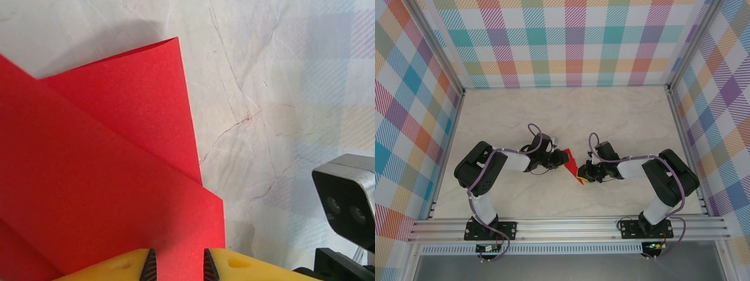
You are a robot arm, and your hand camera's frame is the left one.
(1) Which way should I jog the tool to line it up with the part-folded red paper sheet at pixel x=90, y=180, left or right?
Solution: Left.
